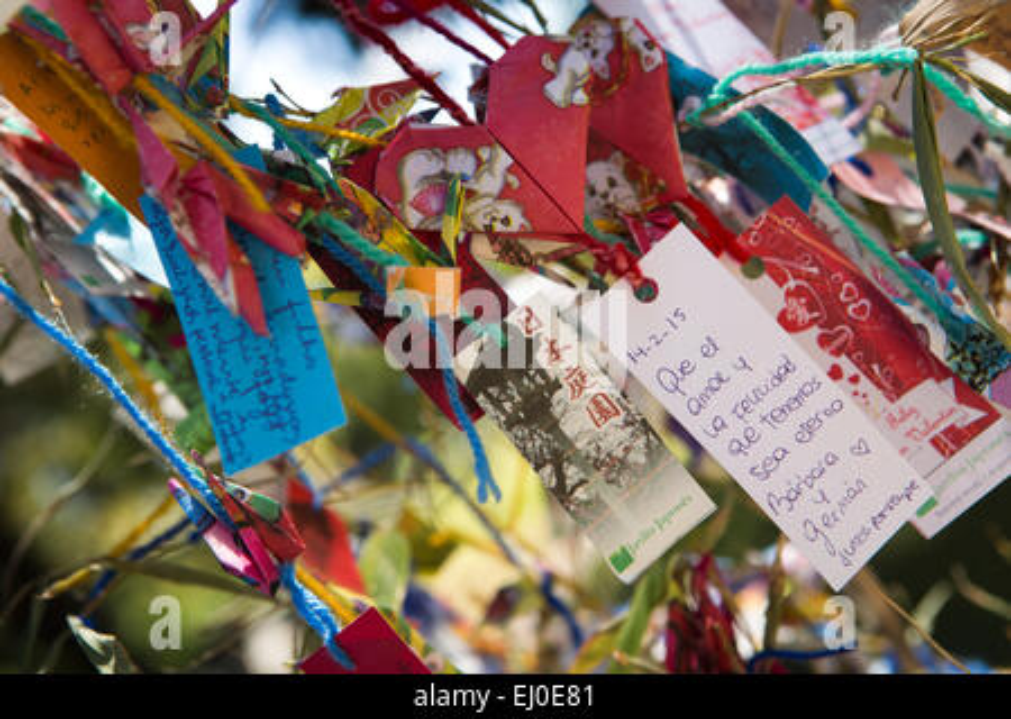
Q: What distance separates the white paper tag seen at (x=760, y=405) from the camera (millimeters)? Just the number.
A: 406
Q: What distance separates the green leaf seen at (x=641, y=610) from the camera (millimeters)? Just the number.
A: 507
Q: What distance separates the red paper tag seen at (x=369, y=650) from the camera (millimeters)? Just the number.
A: 386
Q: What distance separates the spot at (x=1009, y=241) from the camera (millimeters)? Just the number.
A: 477
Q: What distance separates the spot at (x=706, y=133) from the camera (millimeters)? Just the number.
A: 431
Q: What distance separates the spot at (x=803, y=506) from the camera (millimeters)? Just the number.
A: 411
